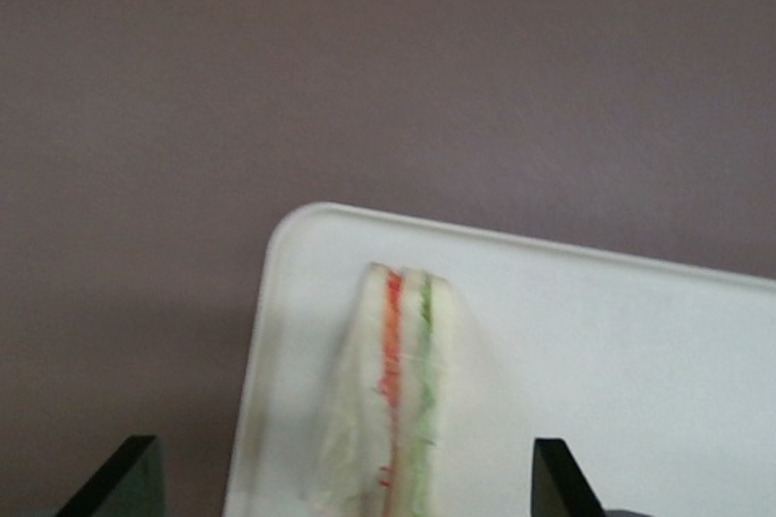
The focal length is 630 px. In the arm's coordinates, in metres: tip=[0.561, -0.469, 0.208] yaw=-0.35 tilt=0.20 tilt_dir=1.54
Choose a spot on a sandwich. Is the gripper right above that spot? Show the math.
Sandwich: at (390, 406)
Spot straight below the gripper: (397, 343)
Error right in the picture: about -0.005 m
Error up in the picture: about -0.036 m
Picture right, in the arm's axes = (cos(yaw), sin(yaw)) = (cos(-0.35), sin(-0.35)) = (0.939, -0.343)
Picture up, in the arm's axes = (-sin(yaw), cos(yaw)) = (0.343, 0.939)
Move = error right * picture right + error up * picture up = -0.005 * (0.939, -0.343) + (-0.036) * (0.343, 0.939) = (-0.017, -0.032) m
Goal = tip + move = (0.561, -0.469) + (-0.017, -0.032) = (0.544, -0.501) m
Distance to move = sqrt((-0.017)^2 + (-0.032)^2) = 0.036 m
Lined up (within 0.02 m)? 0.036 >= 0.02, so no
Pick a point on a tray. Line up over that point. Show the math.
Tray: at (687, 399)
Spot straight below the gripper: (397, 343)
Error right in the picture: about 0.163 m
Error up in the picture: about -0.033 m
Picture right, in the arm's axes = (cos(yaw), sin(yaw)) = (cos(-0.35), sin(-0.35)) = (0.939, -0.343)
Picture up, in the arm's axes = (-sin(yaw), cos(yaw)) = (0.343, 0.939)
Move = error right * picture right + error up * picture up = 0.163 * (0.939, -0.343) + (-0.033) * (0.343, 0.939) = (0.142, -0.087) m
Goal = tip + move = (0.561, -0.469) + (0.142, -0.087) = (0.703, -0.556) m
Distance to move = sqrt(0.142^2 + (-0.087)^2) = 0.167 m
Lined up to begin with (within 0.02 m)? 0.167 >= 0.02, so no
